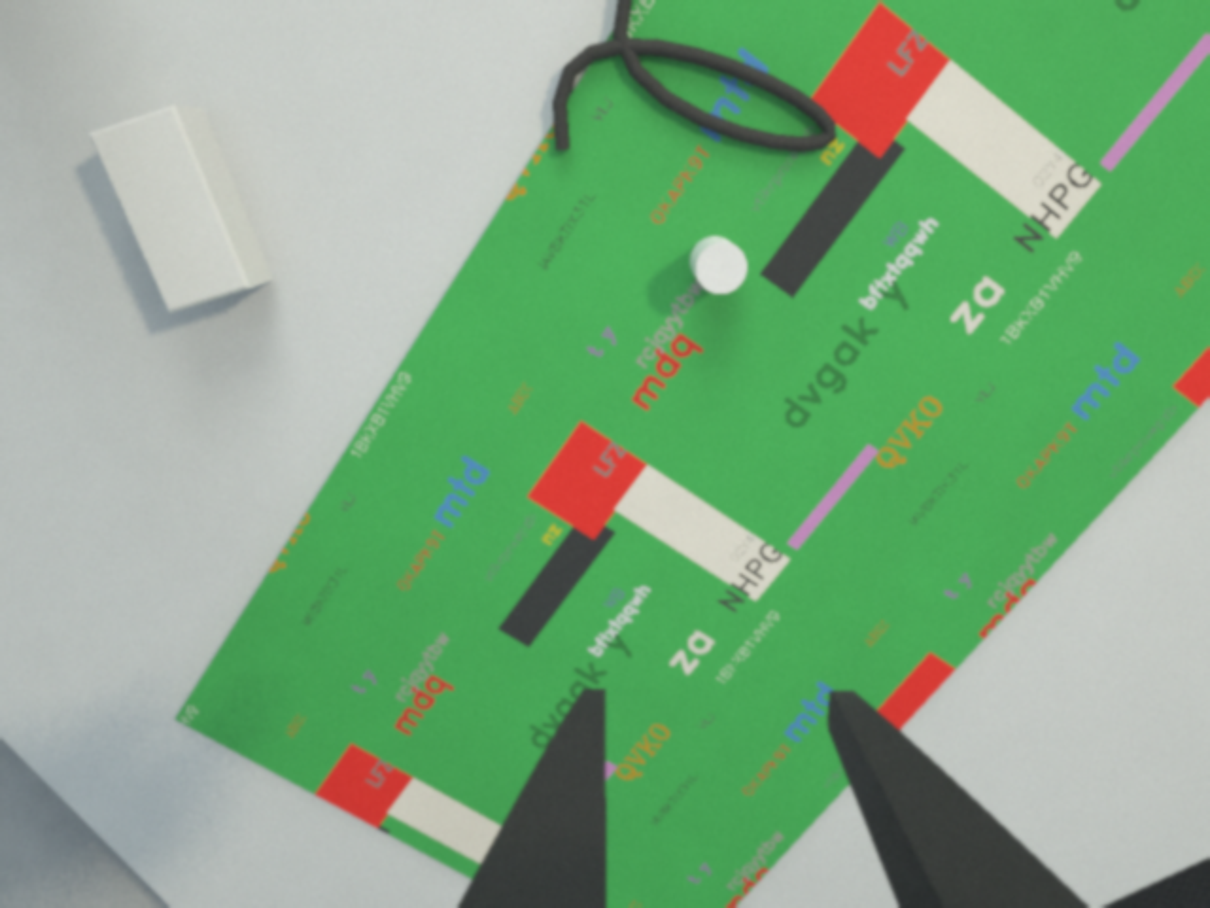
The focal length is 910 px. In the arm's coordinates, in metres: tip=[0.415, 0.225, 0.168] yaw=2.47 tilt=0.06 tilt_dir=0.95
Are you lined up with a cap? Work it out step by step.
Cap: at (717, 265)
Where the gripper would land: (648, 372)
Gap right in the image ≈ 0.023 m
Gap up in the image ≈ 0.046 m
Image right, in the arm's axes = (cos(yaw), sin(yaw)) = (cos(2.47), sin(2.47)) = (-0.783, 0.622)
Image up, in the arm's axes = (-sin(yaw), cos(yaw)) = (-0.622, -0.783)
Move = gap right × image right + gap up × image up = 0.023 × (-0.783, 0.622) + 0.046 × (-0.622, -0.783) = (-0.047, -0.022) m
Goal = tip + move = (0.415, 0.225) + (-0.047, -0.022) = (0.368, 0.203) m
Distance to move = √((-0.047)² + (-0.022)²) = 0.052 m
Lined up (within 0.02 m)? 0.052 ≥ 0.02, so no
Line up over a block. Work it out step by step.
Block: at (182, 205)
Where the gripper would land: (648, 372)
Gap right in the image ≈ -0.170 m
Gap up in the image ≈ 0.064 m
Image right, in the arm's axes = (cos(yaw), sin(yaw)) = (cos(2.47), sin(2.47)) = (-0.783, 0.622)
Image up, in the arm's axes = (-sin(yaw), cos(yaw)) = (-0.622, -0.783)
Move = gap right × image right + gap up × image up = -0.170 × (-0.783, 0.622) + 0.064 × (-0.622, -0.783) = (0.093, -0.156) m
Goal = tip + move = (0.415, 0.225) + (0.093, -0.156) = (0.508, 0.069) m
Distance to move = √(0.093² + (-0.156)²) = 0.182 m
Lined up already (within 0.02 m)? 0.182 ≥ 0.02, so no
